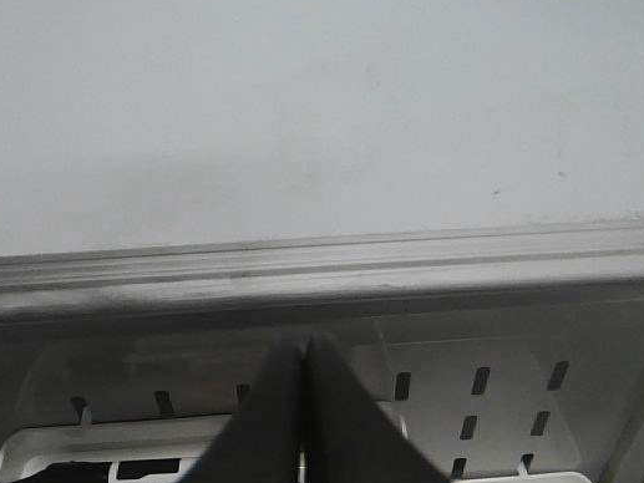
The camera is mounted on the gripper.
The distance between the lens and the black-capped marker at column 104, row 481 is 0.291 m.
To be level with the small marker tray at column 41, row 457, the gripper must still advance 0.149 m.
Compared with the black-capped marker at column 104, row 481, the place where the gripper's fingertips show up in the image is higher.
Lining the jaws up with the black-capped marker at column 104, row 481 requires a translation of 0.095 m to the left and 0.148 m down.
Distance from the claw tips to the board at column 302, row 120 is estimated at 0.108 m.
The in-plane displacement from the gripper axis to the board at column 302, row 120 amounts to 0.001 m to the left and 0.030 m up.
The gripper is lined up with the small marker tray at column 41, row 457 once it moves 0.131 m to the left and 0.149 m down.
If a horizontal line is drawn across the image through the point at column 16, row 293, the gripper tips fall below it.
